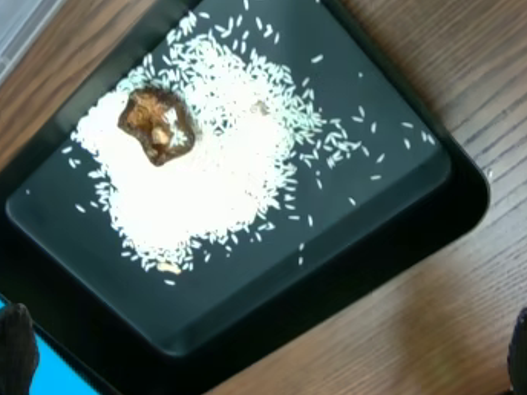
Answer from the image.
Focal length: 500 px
What left-right and up-down translation of the end effector aligns it with the black tray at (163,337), leaving depth alone in centimetres?
Answer: Along its own axes, the gripper should go toward the black tray by 7.9 cm left and 20.1 cm down.
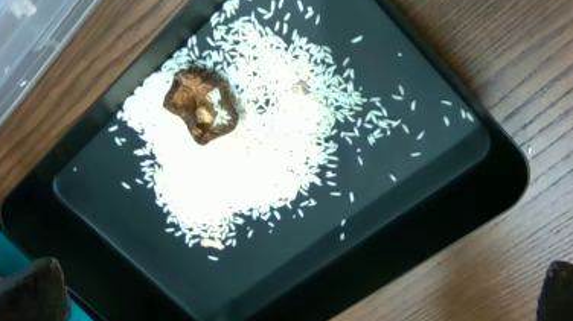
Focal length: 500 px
What left-right and up-down translation of the end effector aligns it with the black tray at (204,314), leaving depth alone in centimetres?
Answer: Along its own axes, the gripper should go toward the black tray by 7.1 cm left and 21.8 cm down.
